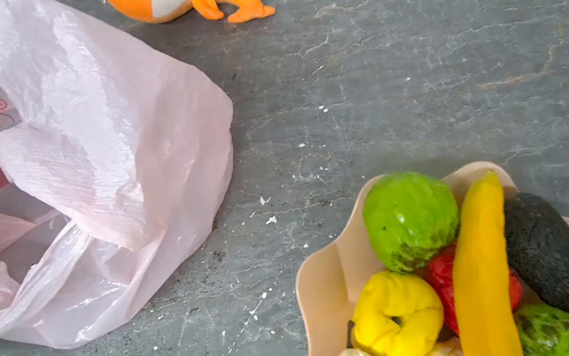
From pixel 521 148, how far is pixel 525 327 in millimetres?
210

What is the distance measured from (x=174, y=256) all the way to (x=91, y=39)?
0.564 feet

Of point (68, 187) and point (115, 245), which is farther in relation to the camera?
point (115, 245)

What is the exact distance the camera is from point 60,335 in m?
0.318

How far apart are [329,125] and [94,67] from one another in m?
0.249

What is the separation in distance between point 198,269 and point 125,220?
5.44 inches

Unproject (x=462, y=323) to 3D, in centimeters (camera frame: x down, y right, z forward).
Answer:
(8.9, 11.7, 22.1)

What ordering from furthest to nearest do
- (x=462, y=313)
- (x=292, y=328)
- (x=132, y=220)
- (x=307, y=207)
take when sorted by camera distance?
(x=307, y=207)
(x=292, y=328)
(x=132, y=220)
(x=462, y=313)

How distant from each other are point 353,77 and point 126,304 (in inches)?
13.11

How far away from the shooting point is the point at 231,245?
38.3 cm

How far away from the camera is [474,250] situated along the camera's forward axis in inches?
9.09

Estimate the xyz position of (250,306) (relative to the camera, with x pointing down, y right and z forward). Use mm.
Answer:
(114, -30, 349)

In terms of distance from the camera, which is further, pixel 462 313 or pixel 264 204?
pixel 264 204

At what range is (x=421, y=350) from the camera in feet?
0.777

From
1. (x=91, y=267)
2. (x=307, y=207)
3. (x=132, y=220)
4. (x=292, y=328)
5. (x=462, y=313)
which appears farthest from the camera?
(x=307, y=207)

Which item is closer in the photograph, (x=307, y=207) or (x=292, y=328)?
(x=292, y=328)

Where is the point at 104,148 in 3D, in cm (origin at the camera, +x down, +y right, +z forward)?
(-1.7, -11.1, 24.8)

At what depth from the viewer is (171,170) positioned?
0.984ft

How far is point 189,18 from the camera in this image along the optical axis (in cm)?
56.2

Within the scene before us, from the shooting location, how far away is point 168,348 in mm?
350

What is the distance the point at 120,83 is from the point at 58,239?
0.104 metres

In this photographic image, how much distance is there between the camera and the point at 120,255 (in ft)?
0.947

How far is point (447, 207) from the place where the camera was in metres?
0.252
